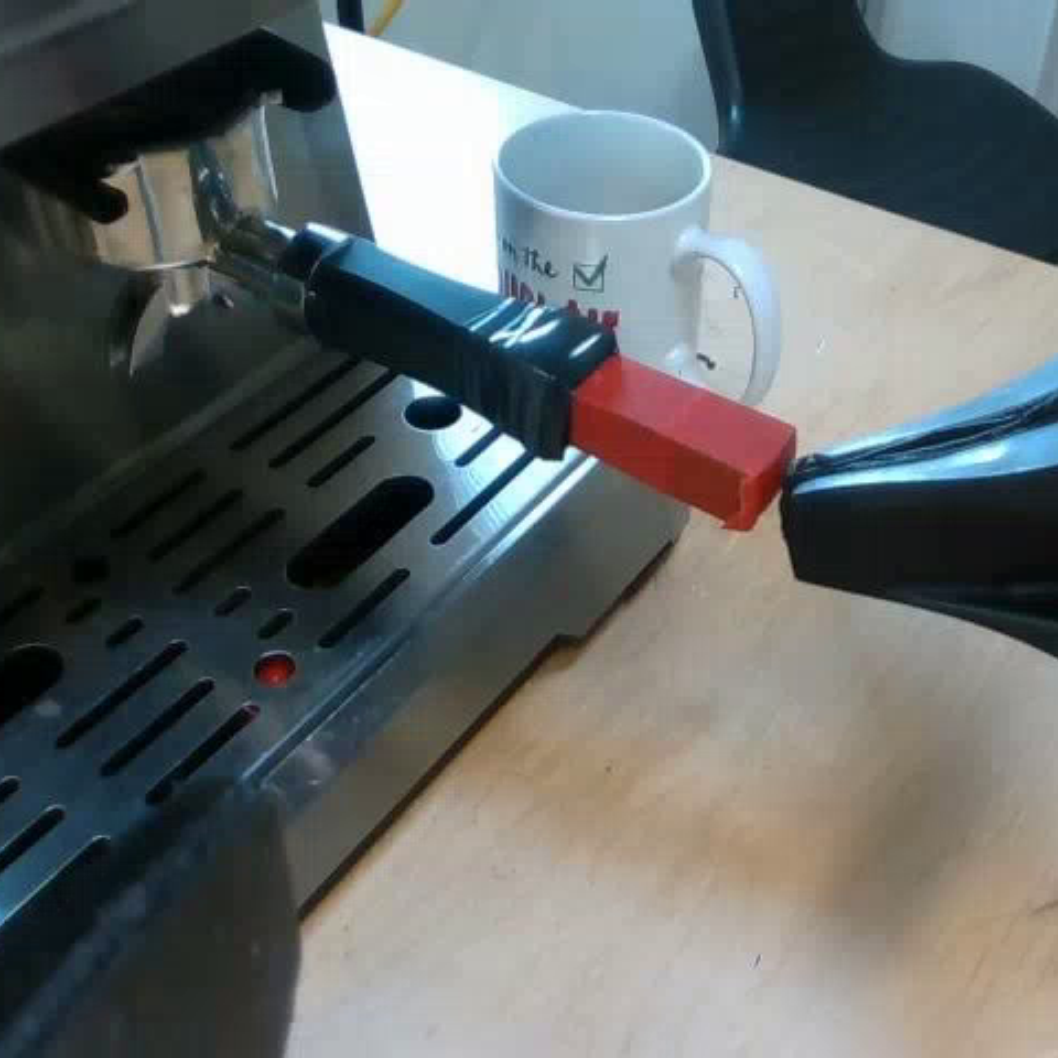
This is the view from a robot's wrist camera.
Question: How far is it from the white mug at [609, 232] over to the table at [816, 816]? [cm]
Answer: 21.2

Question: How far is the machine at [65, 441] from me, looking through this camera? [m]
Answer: 0.388

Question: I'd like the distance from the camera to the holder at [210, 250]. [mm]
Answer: 320

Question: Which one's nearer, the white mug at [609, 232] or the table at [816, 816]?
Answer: table

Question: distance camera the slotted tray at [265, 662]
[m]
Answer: 0.362

